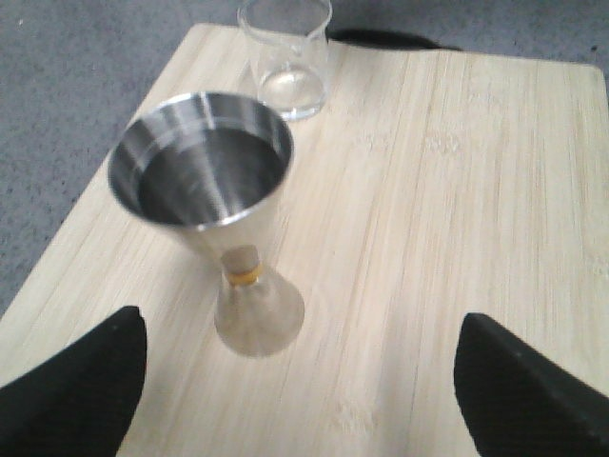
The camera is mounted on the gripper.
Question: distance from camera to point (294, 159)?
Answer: 26.9 cm.

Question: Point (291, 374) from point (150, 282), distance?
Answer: 8.3 cm.

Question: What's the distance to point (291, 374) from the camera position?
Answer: 20.0 cm.

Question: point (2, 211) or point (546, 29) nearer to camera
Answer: Point (2, 211).

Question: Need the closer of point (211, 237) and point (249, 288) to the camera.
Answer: Point (211, 237).

